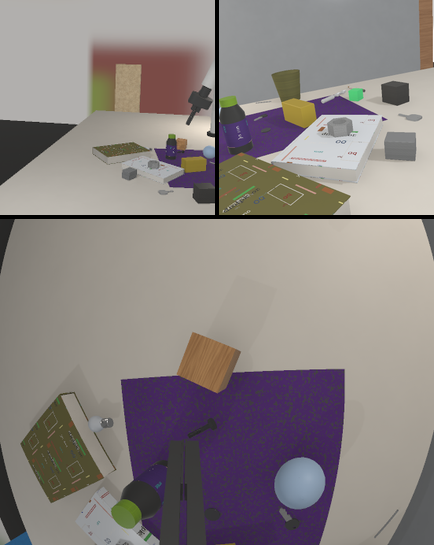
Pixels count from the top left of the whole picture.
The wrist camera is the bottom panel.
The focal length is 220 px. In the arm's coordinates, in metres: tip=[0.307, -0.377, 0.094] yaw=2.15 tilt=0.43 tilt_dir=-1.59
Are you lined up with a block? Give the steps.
Block: pixel (208, 362)
Going straight down, the gripper lands at: (225, 406)
Offset right in the picture ≈ -0.010 m
Offset up in the picture ≈ 0.050 m
Picture right, in the arm's axes = (cos(yaw), sin(yaw)) = (cos(2.15), sin(2.15)) = (-0.547, 0.837)
Picture up, in the arm's axes = (-sin(yaw), cos(yaw)) = (-0.837, -0.547)
Move = offset right * picture right + offset up * picture up = -0.010 * (-0.547, 0.837) + 0.050 * (-0.837, -0.547) = (-0.036, -0.036) m
Goal = tip + move = (0.307, -0.377) + (-0.036, -0.036) = (0.271, -0.413) m
Length of the move = sqrt((-0.036)^2 + (-0.036)^2) = 0.051 m
Lined up (within 0.02 m)? 0.051 >= 0.02, so no
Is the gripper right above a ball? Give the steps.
Ball: pixel (300, 483)
Going straight down, the gripper lands at: (225, 406)
Offset right in the picture ≈ 0.088 m
Offset up in the picture ≈ -0.057 m
Picture right, in the arm's axes = (cos(yaw), sin(yaw)) = (cos(2.15), sin(2.15)) = (-0.547, 0.837)
Picture up, in the arm's axes = (-sin(yaw), cos(yaw)) = (-0.837, -0.547)
Move = offset right * picture right + offset up * picture up = 0.088 * (-0.547, 0.837) + (-0.057) * (-0.837, -0.547) = (0.000, 0.105) m
Goal = tip + move = (0.307, -0.377) + (0.000, 0.105) = (0.307, -0.272) m
Length of the move = sqrt(0.000^2 + 0.105^2) = 0.105 m
Lined up (within 0.02 m)? 0.105 >= 0.02, so no
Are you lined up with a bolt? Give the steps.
Bolt: pixel (203, 427)
Going straight down, the gripper lands at: (225, 406)
Offset right in the picture ≈ -0.022 m
Offset up in the picture ≈ -0.025 m
Picture right, in the arm's axes = (cos(yaw), sin(yaw)) = (cos(2.15), sin(2.15)) = (-0.547, 0.837)
Picture up, in the arm's axes = (-sin(yaw), cos(yaw)) = (-0.837, -0.547)
Move = offset right * picture right + offset up * picture up = -0.022 * (-0.547, 0.837) + (-0.025) * (-0.837, -0.547) = (0.033, -0.005) m
Goal = tip + move = (0.307, -0.377) + (0.033, -0.005) = (0.340, -0.382) m
Length of the move = sqrt(0.033^2 + (-0.005)^2) = 0.033 m
Lined up (within 0.02 m)? 0.033 >= 0.02, so no
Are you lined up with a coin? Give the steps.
Coin: pixel (211, 514)
Going straight down, the gripper lands at: (225, 406)
Offset right in the picture ≈ -0.006 m
Offset up in the picture ≈ -0.152 m
Picture right, in the arm's axes = (cos(yaw), sin(yaw)) = (cos(2.15), sin(2.15)) = (-0.547, 0.837)
Picture up, in the arm's axes = (-sin(yaw), cos(yaw)) = (-0.837, -0.547)
Move = offset right * picture right + offset up * picture up = -0.006 * (-0.547, 0.837) + (-0.152) * (-0.837, -0.547) = (0.131, 0.078) m
Goal = tip + move = (0.307, -0.377) + (0.131, 0.078) = (0.438, -0.299) m
Length of the move = sqrt(0.131^2 + 0.078^2) = 0.152 m
Lined up (within 0.02 m)? 0.152 >= 0.02, so no
